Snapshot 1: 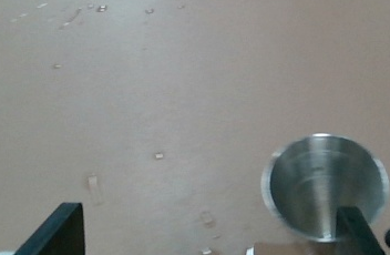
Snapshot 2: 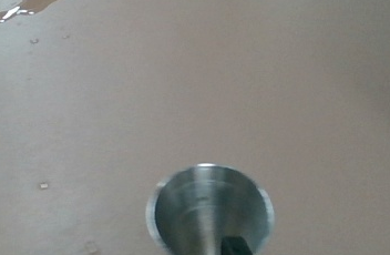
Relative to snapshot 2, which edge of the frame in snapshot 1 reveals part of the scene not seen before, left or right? left
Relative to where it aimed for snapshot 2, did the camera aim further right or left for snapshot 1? left
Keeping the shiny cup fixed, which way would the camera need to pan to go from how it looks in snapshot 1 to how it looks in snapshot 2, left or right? right
